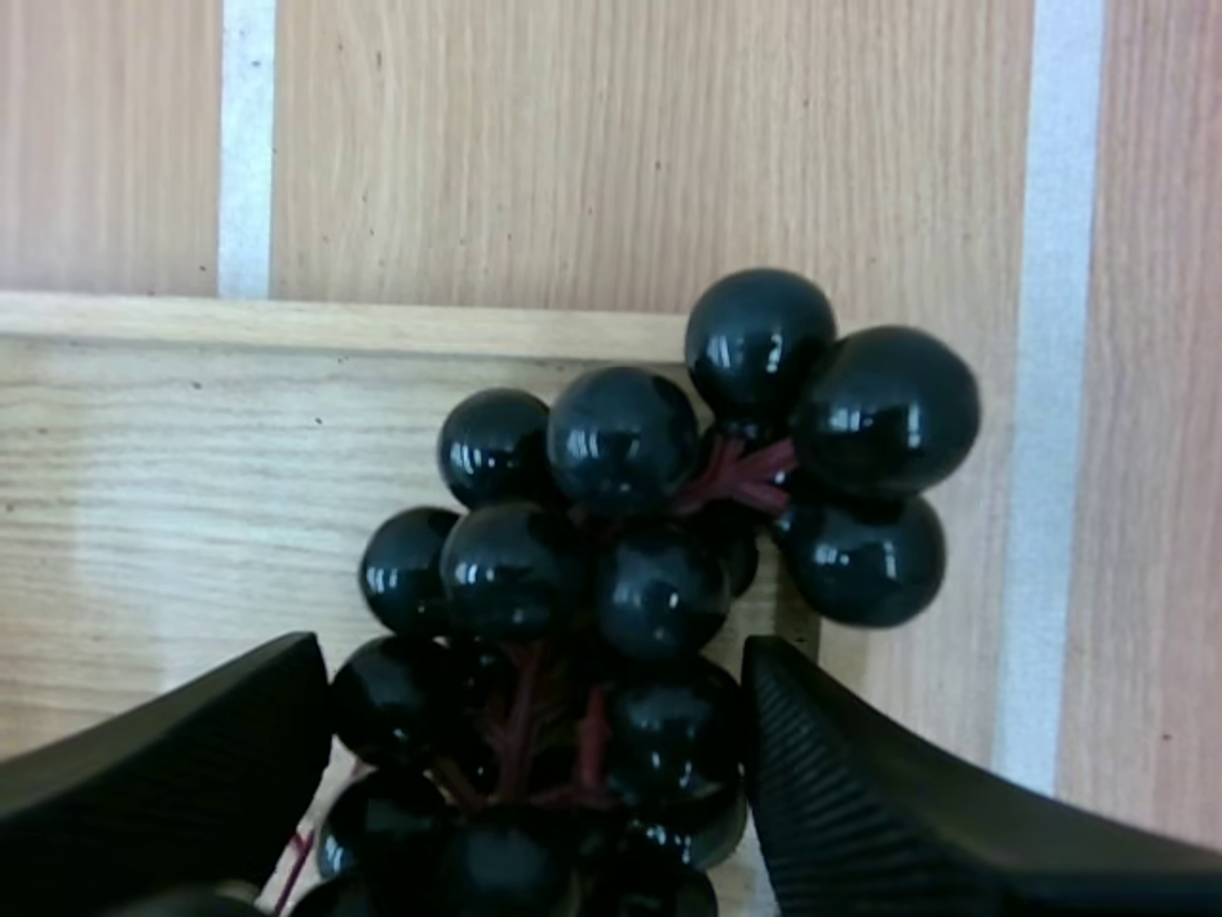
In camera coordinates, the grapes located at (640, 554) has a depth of 10 cm.
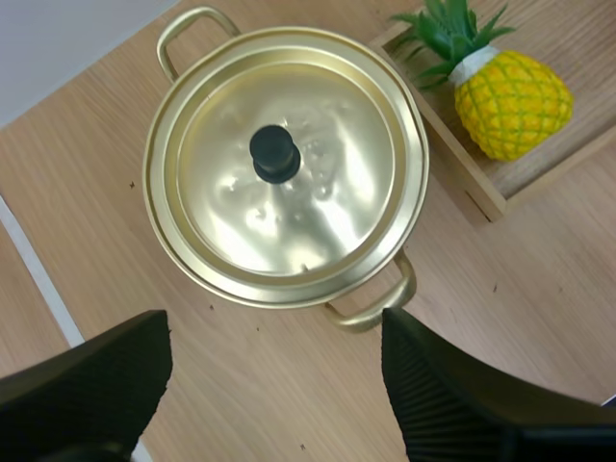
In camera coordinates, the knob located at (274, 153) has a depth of 19 cm.
